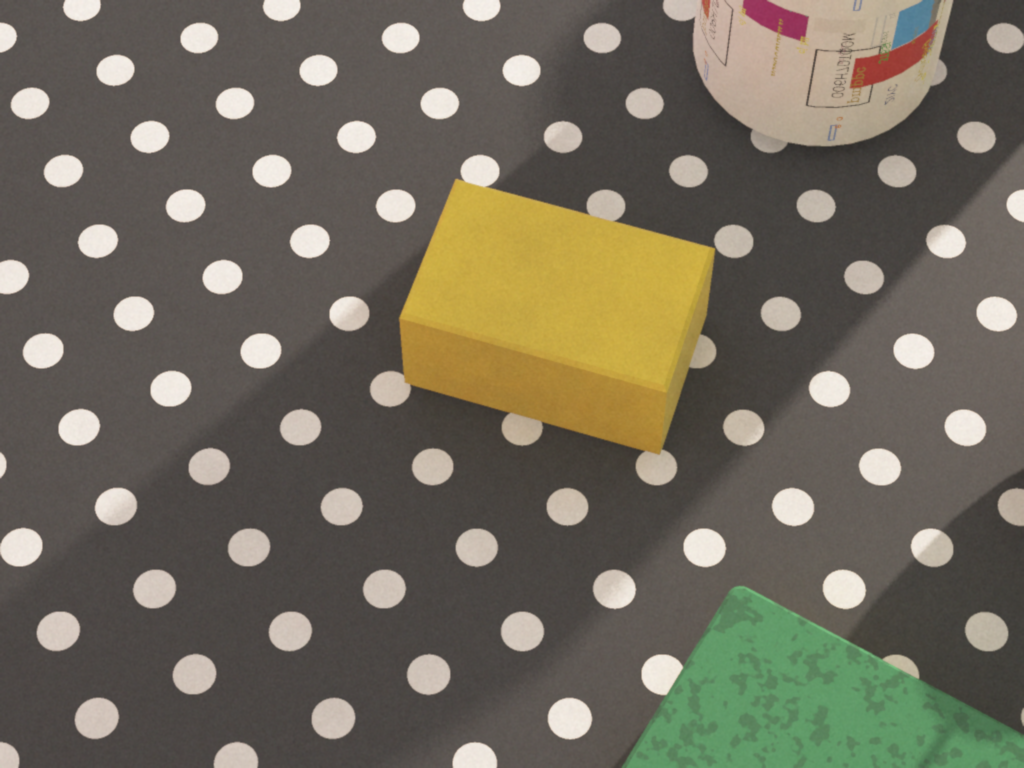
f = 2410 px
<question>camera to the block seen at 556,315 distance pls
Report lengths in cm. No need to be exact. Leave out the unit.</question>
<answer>58</answer>
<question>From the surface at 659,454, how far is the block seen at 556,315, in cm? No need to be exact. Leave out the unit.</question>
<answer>5</answer>
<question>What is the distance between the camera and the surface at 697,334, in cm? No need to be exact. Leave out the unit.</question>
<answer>60</answer>
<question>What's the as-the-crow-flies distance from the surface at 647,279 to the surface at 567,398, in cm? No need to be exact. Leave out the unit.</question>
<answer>3</answer>
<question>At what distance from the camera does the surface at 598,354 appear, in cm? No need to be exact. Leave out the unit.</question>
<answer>57</answer>
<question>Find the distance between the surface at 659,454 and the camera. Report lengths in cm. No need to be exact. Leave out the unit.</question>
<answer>59</answer>
